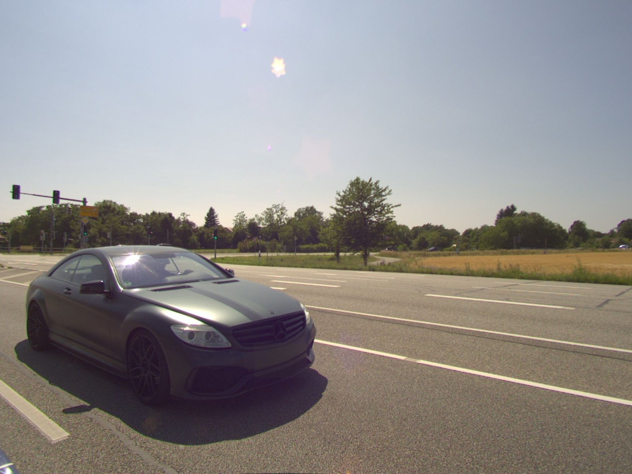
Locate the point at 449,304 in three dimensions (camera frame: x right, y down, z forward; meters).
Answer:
(2.83, 1.41, 8.67)

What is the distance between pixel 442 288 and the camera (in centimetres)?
1202

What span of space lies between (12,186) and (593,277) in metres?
45.9

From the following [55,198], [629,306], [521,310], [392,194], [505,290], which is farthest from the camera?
[55,198]

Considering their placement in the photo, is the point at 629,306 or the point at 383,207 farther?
the point at 383,207

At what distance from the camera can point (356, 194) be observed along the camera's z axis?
33.2 m

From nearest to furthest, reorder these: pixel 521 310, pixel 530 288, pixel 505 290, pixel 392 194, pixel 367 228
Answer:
pixel 521 310 → pixel 505 290 → pixel 530 288 → pixel 367 228 → pixel 392 194

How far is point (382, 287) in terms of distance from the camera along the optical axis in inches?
471

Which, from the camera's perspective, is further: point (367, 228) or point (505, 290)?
point (367, 228)

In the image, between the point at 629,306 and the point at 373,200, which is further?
the point at 373,200

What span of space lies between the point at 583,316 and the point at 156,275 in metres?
7.25

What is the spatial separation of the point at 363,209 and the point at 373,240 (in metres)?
2.59

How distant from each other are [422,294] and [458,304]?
5.29ft

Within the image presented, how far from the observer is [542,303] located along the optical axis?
29.2 feet

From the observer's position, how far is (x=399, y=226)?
33.0 meters

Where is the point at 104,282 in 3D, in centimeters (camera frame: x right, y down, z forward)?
(-334, 69, 598)

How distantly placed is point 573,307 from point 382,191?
2588 cm

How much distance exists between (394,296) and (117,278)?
6.55m

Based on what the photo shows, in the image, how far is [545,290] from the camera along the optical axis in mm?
12171

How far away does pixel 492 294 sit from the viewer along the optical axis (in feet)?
34.4

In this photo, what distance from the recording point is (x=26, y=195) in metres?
37.8

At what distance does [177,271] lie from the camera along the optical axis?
6058 millimetres

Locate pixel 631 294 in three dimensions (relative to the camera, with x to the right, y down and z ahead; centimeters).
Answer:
(865, 153, 1158)
